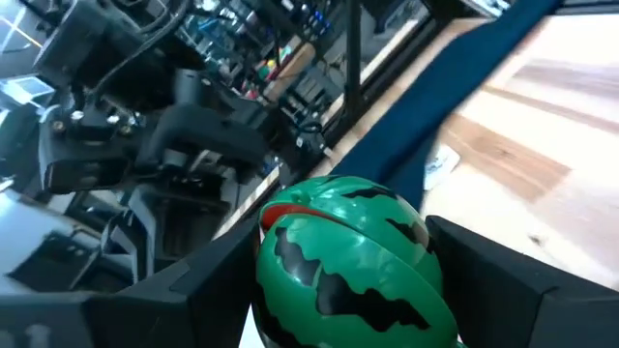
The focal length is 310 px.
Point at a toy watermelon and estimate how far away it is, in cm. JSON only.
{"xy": [342, 253], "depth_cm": 7.0}
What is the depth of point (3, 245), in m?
3.585
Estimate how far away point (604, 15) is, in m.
0.287
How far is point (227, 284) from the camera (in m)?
0.075
